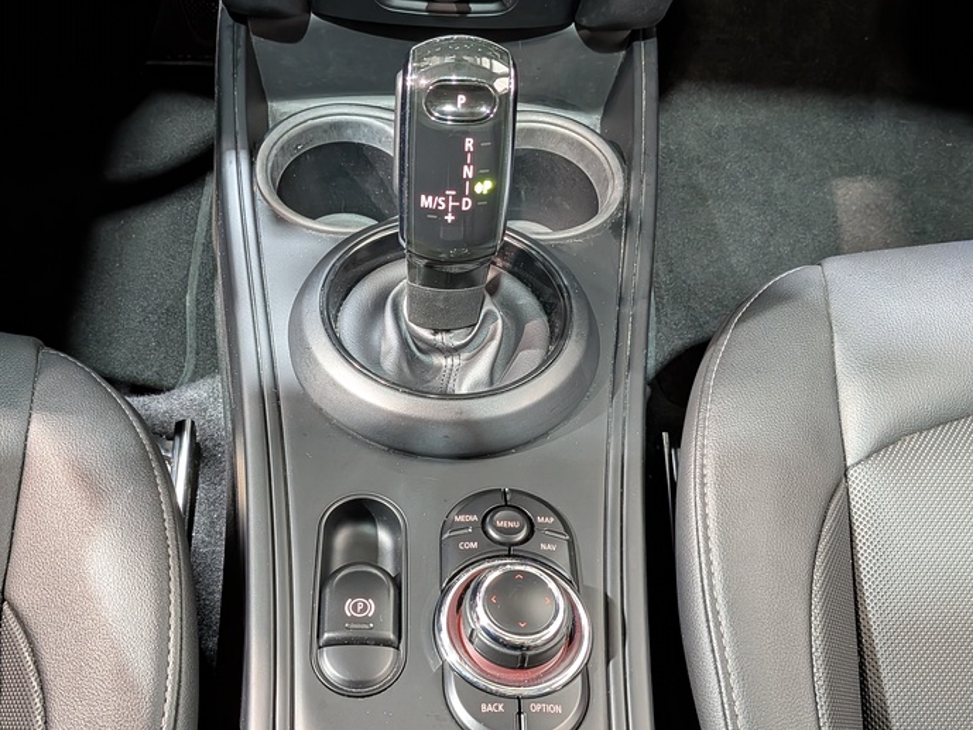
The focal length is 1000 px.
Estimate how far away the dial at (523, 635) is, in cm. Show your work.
Edges: (436, 627), (590, 627)
Real span ≈ 5.5 cm
Span in pixels = 590 - 436 = 154 px
Distance = focal length · real span / span in pixels = 1000 · 5.5 / 154 = 35.7 cm
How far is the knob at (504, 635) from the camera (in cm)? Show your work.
Edges: (436, 627), (590, 627)
Real span ≈ 5.5 cm
Span in pixels = 590 - 436 = 154 px
Distance = focal length · real span / span in pixels = 1000 · 5.5 / 154 = 35.7 cm
